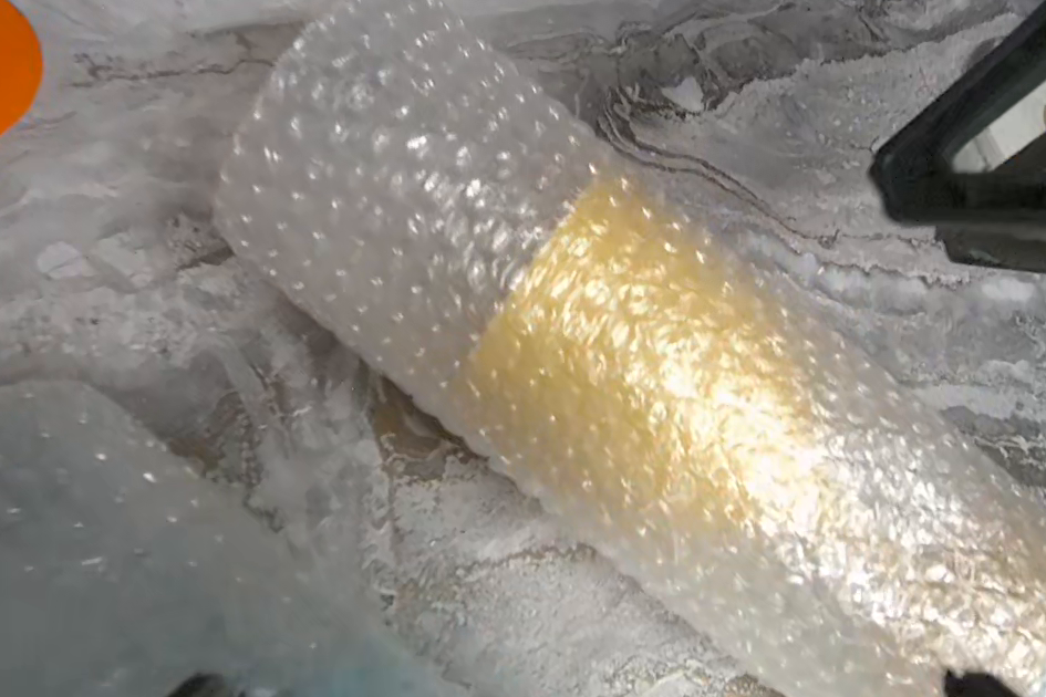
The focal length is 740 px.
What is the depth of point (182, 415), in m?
0.228
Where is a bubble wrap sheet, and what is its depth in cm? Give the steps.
Position in the image: (462, 232)
Endpoints: (642, 583), (842, 341)
Apparent span = sqrt((842 - 642)^2 + (583 - 341)^2) = 314 px
Actual span ≈ 8.7 cm
Depth = focal length * actual span / apparent span = 740 * 8.7 / 314 = 20.5 cm
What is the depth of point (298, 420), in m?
0.238
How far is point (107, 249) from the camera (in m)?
0.240
